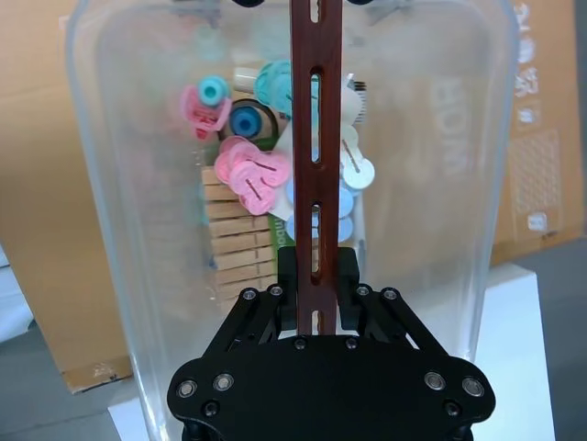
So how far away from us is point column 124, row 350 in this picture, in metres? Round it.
0.41 m.
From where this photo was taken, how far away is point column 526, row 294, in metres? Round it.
0.42 m.
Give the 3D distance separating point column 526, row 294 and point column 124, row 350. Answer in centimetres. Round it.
47 cm.
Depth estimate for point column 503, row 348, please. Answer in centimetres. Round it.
43 cm.
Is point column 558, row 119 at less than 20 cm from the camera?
No.
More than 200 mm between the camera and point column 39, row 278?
Yes.
